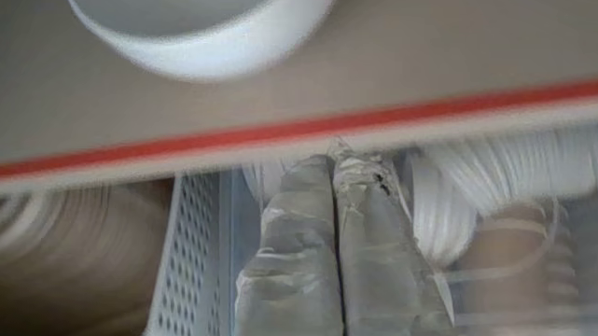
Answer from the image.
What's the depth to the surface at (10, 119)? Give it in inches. approx. 11.8 in
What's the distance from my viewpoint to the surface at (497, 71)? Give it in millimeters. approx. 244 mm
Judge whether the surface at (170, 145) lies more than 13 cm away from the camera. yes
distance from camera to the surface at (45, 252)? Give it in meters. approx. 0.431 m
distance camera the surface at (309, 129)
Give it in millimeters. approx. 255 mm
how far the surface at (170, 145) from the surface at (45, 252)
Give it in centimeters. approx. 21.9 cm
